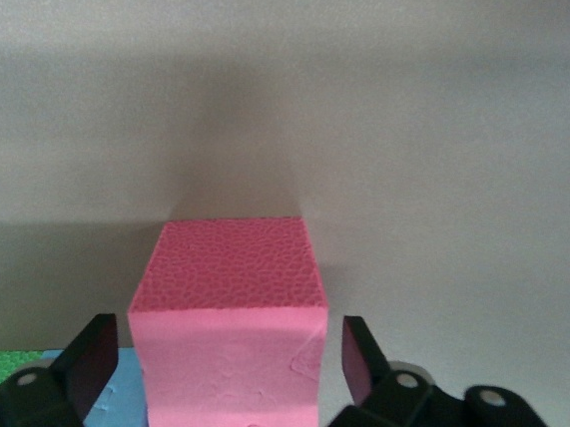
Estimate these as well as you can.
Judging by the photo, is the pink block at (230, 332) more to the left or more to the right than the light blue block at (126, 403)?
Right

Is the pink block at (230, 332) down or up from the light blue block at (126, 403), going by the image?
Up

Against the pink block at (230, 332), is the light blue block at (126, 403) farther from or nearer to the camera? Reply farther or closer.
Farther

